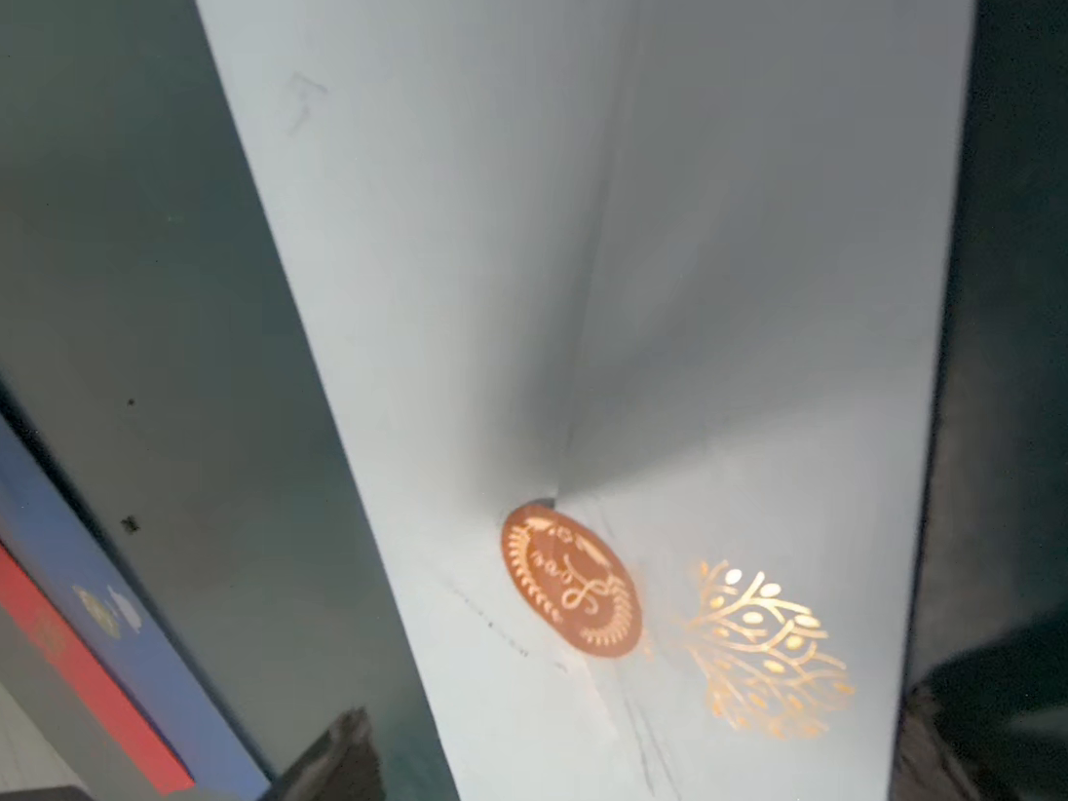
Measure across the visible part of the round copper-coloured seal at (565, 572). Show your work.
Physical size: about 3.1 cm
Endpoints: (509, 516), (635, 642)
Apparent size = sqrt((635 - 509)^2 + (642 - 516)^2) = 178 px
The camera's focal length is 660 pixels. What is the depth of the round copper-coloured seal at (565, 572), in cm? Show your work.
Distance from the camera = focal length * physical size / apparent size = 660 * 3.1 / 178 = 11.5 cm
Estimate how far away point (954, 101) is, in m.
0.06
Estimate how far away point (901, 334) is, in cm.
7.2
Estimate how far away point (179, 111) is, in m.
0.12
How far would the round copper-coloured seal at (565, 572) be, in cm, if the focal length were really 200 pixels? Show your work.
Distance from the camera = focal length * physical size / apparent size = 200 * 3.1 / 178 = 3.5 cm
